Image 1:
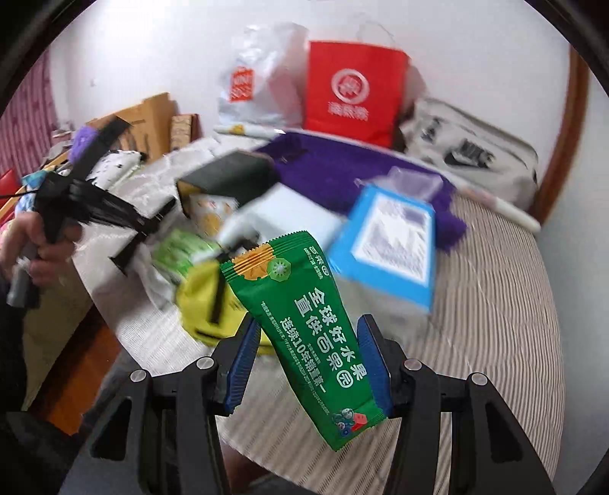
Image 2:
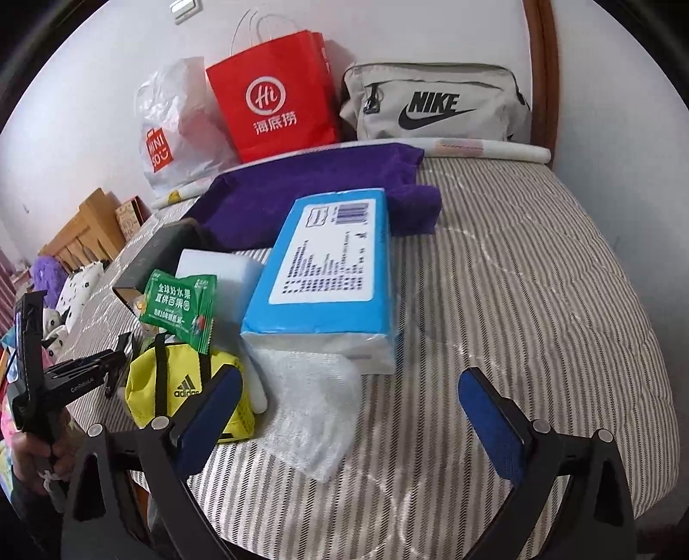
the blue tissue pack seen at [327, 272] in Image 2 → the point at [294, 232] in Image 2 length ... 6.1 cm
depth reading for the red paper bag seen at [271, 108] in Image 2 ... 41.8 cm
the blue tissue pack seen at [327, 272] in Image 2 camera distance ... 16.6 cm
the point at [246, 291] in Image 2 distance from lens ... 18.6 cm
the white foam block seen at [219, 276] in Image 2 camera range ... 18.2 cm
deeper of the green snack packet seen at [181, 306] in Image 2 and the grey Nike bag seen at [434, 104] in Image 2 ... the grey Nike bag
